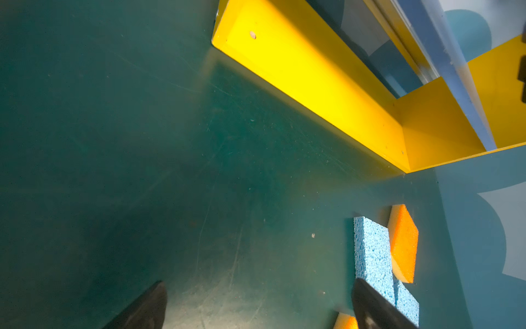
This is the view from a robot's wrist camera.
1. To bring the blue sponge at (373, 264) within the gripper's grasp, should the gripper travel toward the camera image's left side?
No
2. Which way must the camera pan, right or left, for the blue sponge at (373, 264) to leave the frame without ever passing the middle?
Left
